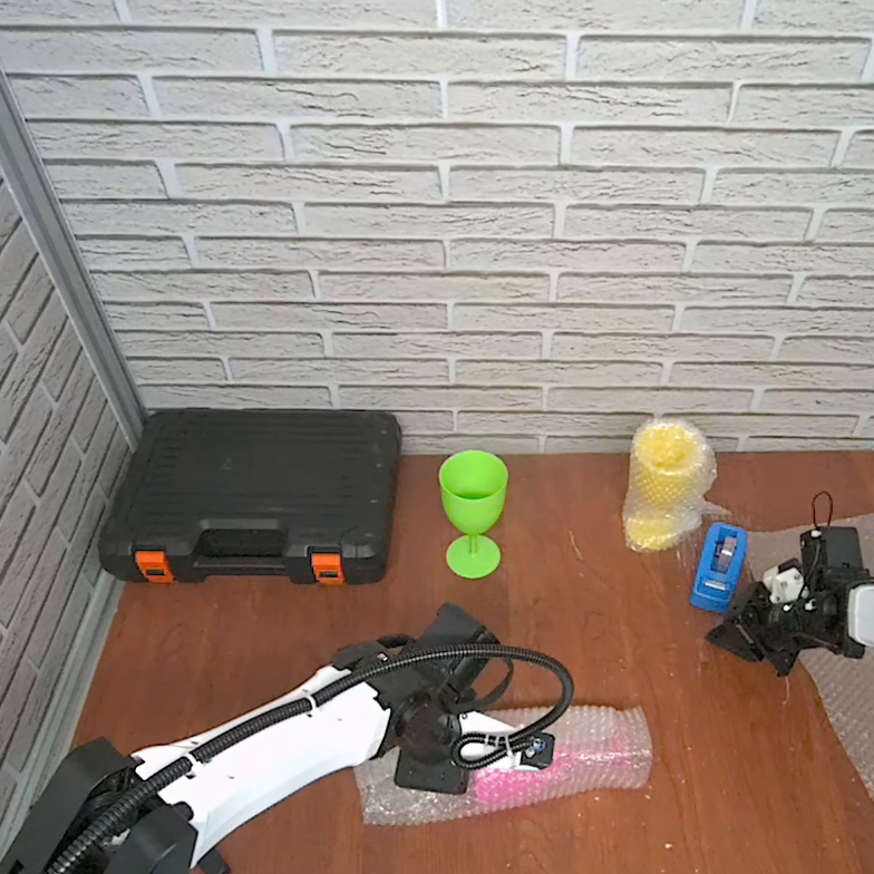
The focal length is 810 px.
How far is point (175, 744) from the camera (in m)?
0.496
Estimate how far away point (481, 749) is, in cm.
74.5
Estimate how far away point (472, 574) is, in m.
1.097
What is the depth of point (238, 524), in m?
1.052
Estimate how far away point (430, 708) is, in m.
0.637
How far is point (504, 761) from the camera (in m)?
0.737
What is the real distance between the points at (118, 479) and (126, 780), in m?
0.799
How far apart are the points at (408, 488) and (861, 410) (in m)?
0.684
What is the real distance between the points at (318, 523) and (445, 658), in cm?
43.0
